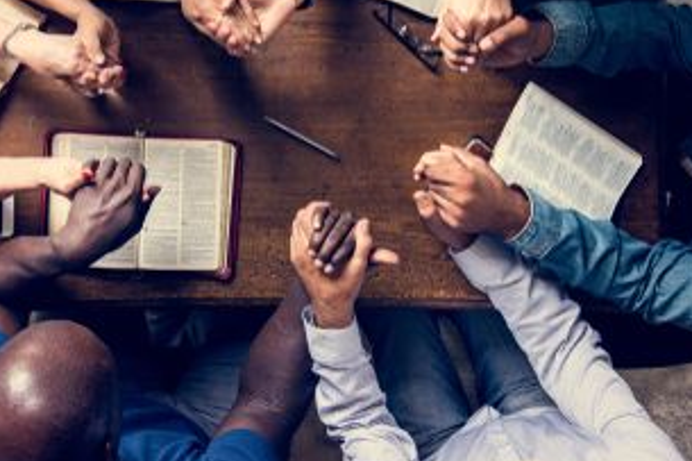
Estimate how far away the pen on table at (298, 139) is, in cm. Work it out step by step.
Edge pixels: (262, 117), (340, 159)
Actual span ≈ 19.8 cm
Span in pixels = √((340 - 262)² + (159 - 117)²) = 89 px
Focal length ≈ 990 px
Distance from the camera = focal length × actual span / span in pixels = 990 × 19.8 / 89 = 220.2 cm
